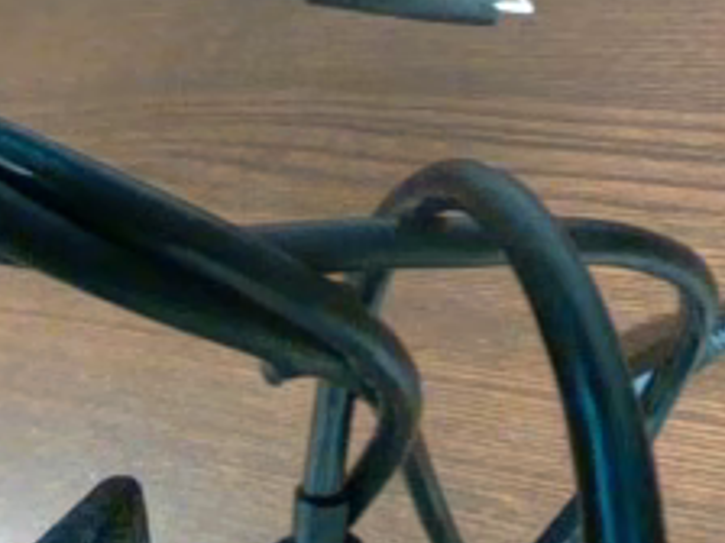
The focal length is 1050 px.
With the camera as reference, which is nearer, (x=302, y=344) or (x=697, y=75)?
(x=302, y=344)

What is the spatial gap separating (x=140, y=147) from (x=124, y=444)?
12.9cm

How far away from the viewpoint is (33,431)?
1.461ft

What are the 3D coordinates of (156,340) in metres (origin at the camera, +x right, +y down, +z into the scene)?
(-0.083, 0.027, 0.430)

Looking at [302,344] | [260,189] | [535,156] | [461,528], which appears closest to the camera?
[302,344]

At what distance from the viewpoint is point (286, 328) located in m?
0.103

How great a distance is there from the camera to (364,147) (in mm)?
412

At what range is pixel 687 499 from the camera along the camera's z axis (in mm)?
328

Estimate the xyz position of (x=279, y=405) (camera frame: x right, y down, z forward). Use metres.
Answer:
(-0.030, 0.049, 0.398)

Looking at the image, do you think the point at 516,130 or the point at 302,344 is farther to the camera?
the point at 516,130

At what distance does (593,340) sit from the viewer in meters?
0.081

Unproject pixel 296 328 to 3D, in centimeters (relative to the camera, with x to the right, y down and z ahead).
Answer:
(-0.6, 0.5, 10.4)

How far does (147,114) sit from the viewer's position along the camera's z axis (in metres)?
0.464

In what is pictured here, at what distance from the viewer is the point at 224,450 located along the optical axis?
40.4 centimetres

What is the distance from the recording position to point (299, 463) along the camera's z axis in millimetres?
388

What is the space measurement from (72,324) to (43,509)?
2.96 inches

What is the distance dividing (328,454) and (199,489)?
27.1cm

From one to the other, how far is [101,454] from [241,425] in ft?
0.211

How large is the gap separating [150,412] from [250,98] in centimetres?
13.5

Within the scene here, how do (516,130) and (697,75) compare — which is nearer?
(697,75)

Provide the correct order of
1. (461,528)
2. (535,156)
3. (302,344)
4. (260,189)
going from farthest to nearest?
(260,189) > (535,156) > (461,528) > (302,344)

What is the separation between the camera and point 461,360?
1.222ft

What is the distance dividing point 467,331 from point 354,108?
0.105m
